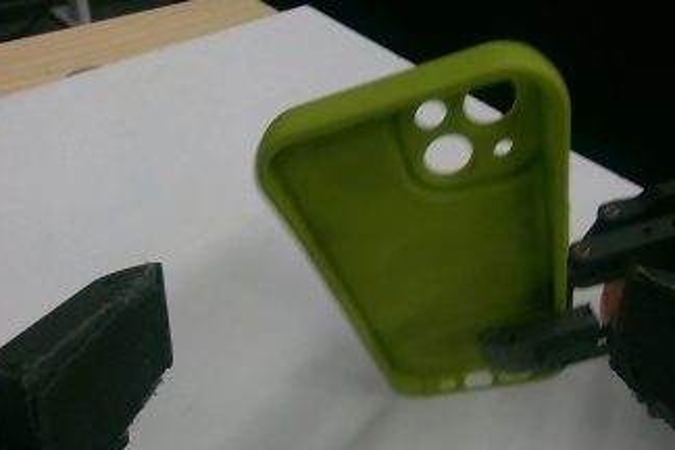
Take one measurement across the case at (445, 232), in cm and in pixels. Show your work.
Real size ≈ 7.3 cm
Opposite edges: (322, 274), (567, 192)
Size in pixels = sqrt((567 - 322)^2 + (274 - 192)^2) = 258 px
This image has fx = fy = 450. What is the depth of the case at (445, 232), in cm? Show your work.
Distance from the camera = focal length * real size / size in pixels = 450 * 7.3 / 258 = 12.7 cm
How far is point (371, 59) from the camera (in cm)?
44.5
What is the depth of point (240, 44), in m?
0.404
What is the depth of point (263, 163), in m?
0.110
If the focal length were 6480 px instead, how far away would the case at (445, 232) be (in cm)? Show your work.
Distance from the camera = focal length * real size / size in pixels = 6480 * 7.3 / 258 = 183.3 cm
